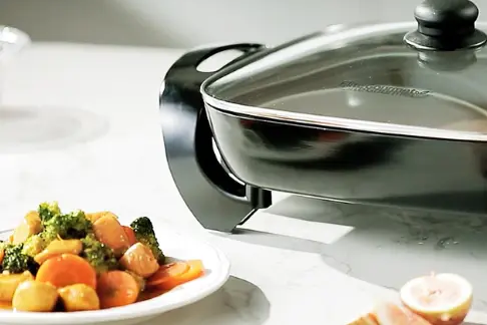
the carrot slice located at (67, 271) end-to-end length: 0.04 m.
the electric skillet located at (449, 125) z distance from camera: 1.17 m.
